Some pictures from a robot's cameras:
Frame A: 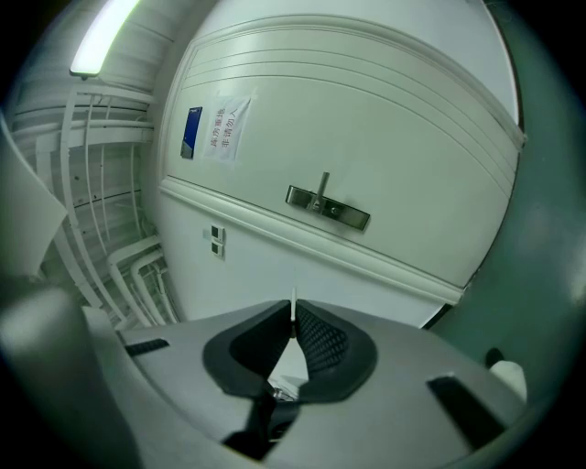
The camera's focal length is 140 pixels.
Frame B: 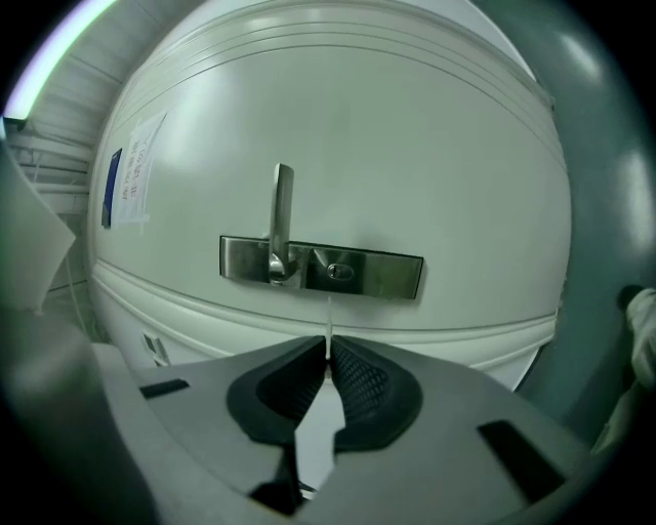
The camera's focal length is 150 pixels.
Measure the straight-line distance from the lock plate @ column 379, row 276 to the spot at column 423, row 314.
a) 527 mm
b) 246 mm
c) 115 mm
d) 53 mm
c
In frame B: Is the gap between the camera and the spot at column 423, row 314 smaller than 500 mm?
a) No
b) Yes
b
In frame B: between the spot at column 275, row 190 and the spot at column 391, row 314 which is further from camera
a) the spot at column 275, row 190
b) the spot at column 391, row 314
b
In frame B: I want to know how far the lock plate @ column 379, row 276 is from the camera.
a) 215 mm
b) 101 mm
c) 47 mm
a
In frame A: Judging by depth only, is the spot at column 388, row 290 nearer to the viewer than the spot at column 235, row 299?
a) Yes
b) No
a
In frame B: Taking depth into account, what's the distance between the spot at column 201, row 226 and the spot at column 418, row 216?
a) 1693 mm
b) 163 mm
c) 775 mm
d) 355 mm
d
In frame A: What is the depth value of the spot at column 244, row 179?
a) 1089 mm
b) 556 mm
b
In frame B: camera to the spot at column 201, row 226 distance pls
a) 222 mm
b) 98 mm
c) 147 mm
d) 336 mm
a
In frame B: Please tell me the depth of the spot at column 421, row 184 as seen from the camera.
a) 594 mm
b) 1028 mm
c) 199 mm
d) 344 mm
c
